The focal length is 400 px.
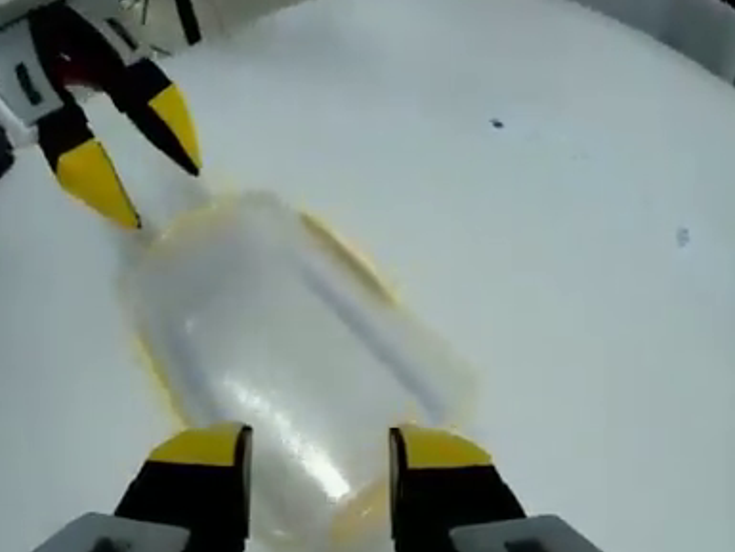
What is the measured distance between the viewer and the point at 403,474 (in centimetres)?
9.0

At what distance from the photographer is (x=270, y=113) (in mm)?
396

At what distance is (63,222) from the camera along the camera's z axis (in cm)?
31.9

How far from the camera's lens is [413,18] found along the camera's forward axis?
0.554 metres

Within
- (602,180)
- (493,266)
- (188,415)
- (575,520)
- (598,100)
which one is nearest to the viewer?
(575,520)

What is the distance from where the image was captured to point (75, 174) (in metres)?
0.137

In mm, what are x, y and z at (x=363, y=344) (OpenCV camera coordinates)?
(-2, 42, 244)

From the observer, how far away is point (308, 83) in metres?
0.432

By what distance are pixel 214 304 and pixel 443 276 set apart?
15.7 cm

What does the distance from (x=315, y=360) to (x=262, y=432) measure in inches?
2.14

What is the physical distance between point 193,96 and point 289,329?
0.361 meters

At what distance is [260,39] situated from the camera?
1.752ft

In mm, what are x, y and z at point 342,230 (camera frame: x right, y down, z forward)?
(-18, -34, 297)

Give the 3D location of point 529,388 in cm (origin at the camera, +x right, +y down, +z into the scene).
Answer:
(9.8, 6.7, 22.3)

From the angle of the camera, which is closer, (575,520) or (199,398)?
(575,520)

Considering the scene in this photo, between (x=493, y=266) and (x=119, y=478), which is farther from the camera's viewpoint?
(x=493, y=266)

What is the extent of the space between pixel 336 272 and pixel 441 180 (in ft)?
0.401

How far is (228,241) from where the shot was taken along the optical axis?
294 millimetres

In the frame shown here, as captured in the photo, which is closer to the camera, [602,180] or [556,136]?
[602,180]

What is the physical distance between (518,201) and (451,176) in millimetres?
60

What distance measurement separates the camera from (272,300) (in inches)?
10.38

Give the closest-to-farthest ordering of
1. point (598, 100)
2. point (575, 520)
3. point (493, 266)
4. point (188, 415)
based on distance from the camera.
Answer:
point (575, 520), point (188, 415), point (493, 266), point (598, 100)

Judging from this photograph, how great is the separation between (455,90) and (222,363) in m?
0.364
